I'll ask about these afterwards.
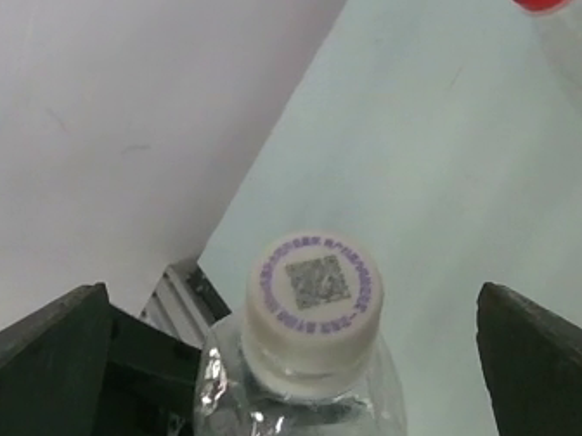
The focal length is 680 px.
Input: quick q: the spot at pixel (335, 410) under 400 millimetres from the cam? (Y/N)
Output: Y.
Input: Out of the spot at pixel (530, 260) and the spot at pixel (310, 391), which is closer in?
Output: The spot at pixel (310, 391).
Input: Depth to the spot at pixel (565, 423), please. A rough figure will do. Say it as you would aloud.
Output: One hundred millimetres.
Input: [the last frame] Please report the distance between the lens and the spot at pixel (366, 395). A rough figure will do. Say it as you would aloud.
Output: One hundred eighty-four millimetres.
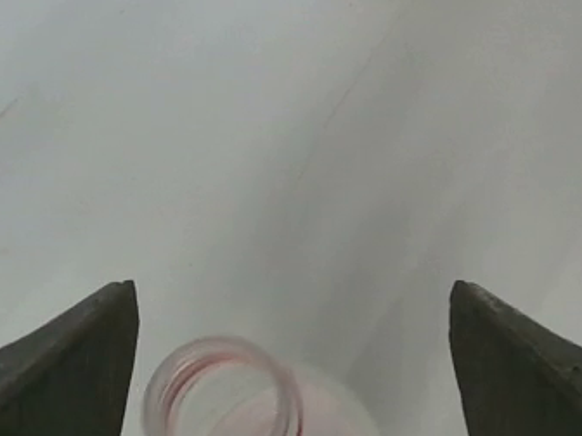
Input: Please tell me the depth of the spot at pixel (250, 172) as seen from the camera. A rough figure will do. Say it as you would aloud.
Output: Four hundred fifteen millimetres.
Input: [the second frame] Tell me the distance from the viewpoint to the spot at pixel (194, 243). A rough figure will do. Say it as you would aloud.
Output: Three hundred ninety-eight millimetres.
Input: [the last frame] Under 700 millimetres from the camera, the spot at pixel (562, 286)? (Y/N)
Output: Y.
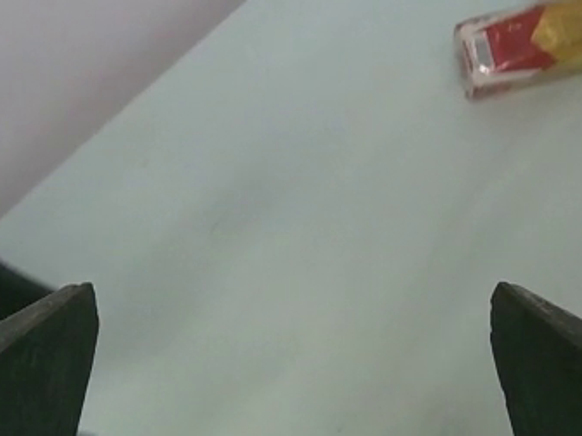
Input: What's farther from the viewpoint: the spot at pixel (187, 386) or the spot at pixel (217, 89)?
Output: The spot at pixel (217, 89).
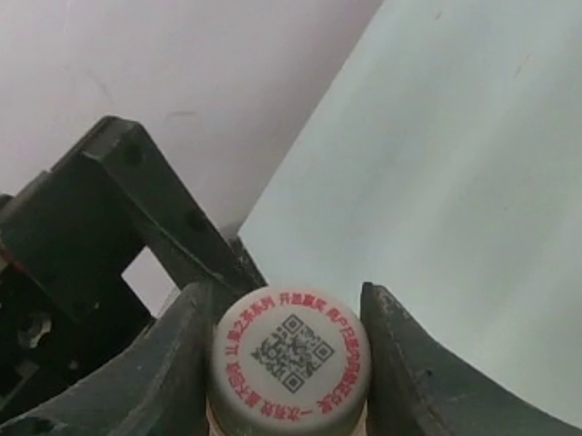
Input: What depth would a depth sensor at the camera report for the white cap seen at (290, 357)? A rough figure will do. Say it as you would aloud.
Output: One hundred twenty-two millimetres.
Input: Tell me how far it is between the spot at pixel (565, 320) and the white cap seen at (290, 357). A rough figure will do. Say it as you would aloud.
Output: Three hundred seventy millimetres.
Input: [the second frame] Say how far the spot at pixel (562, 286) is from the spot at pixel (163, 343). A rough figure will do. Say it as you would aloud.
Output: Two hundred nineteen millimetres.
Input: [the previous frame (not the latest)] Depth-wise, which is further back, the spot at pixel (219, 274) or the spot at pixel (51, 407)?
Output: The spot at pixel (219, 274).
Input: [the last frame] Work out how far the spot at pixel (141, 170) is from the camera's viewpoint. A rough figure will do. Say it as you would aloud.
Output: Two hundred forty-one millimetres.
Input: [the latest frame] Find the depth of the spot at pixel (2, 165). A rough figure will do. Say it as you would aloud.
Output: Seven hundred forty-nine millimetres.
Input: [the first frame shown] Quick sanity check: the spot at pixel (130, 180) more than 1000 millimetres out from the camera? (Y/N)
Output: N.
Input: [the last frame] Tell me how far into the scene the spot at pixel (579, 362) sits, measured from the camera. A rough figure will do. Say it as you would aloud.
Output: Four hundred twenty-three millimetres.
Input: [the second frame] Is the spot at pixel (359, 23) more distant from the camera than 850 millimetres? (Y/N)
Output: N.
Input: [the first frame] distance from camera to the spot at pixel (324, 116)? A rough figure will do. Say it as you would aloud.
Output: Seven hundred forty-three millimetres.
